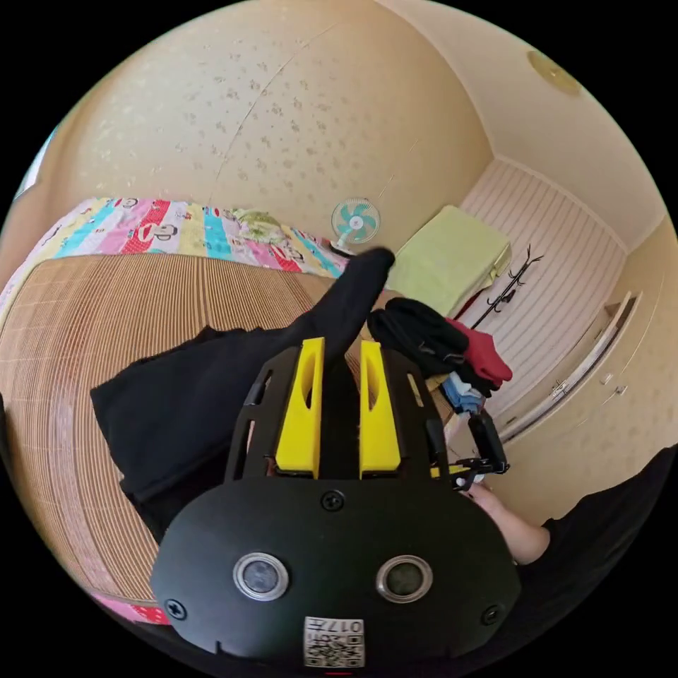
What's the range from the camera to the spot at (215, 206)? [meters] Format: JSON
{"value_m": 1.09}
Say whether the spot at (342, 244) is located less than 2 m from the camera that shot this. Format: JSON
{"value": true}
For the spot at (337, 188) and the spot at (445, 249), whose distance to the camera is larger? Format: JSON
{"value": "spot at (445, 249)"}
